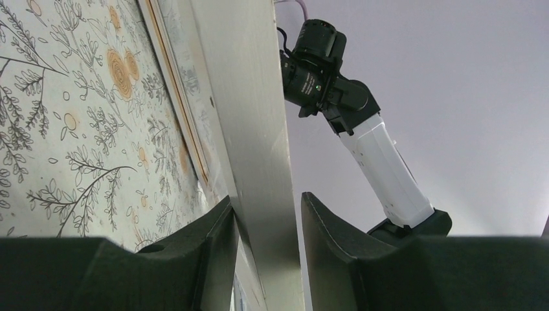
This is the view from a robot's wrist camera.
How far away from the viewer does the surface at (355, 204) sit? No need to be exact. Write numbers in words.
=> Seven hundred millimetres
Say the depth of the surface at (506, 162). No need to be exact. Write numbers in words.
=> Seven hundred nineteen millimetres
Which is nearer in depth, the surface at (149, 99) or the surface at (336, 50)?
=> The surface at (149, 99)
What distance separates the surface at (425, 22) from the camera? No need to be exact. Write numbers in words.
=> Five hundred sixty-three millimetres
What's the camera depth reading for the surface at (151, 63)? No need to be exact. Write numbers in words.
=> Three hundred twenty-two millimetres
